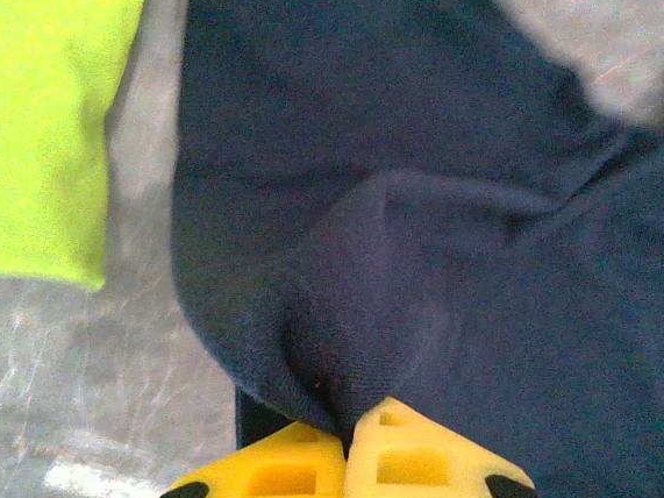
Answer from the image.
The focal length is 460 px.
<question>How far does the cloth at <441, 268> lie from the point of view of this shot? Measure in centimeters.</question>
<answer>26.3 cm.</answer>
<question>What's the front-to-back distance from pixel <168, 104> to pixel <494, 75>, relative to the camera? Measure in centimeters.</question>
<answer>5.9 cm.</answer>
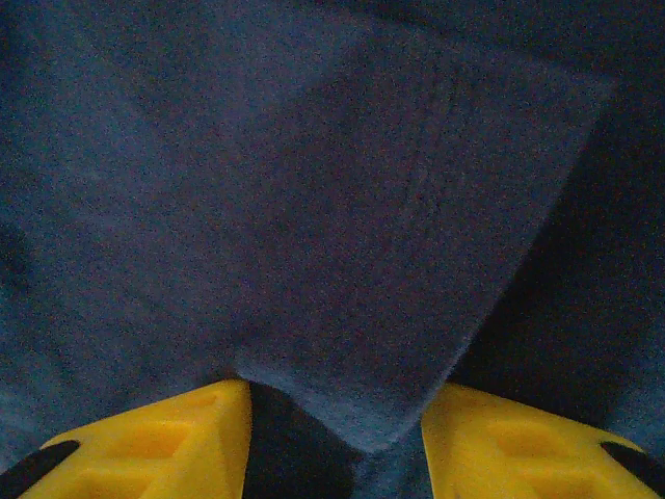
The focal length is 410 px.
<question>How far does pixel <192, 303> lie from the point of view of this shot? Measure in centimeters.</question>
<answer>9.3 cm.</answer>
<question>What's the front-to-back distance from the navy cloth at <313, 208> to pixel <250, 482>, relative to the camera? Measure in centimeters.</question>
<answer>2.8 cm.</answer>
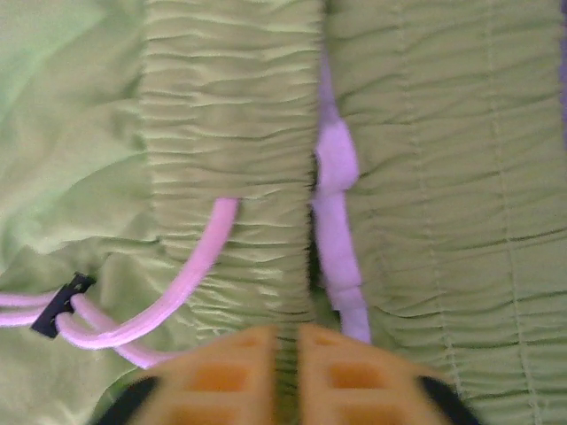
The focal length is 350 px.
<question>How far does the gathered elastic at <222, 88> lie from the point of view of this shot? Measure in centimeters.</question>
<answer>8.7 cm.</answer>
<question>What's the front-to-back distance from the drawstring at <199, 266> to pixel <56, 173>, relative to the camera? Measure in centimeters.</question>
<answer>2.6 cm.</answer>
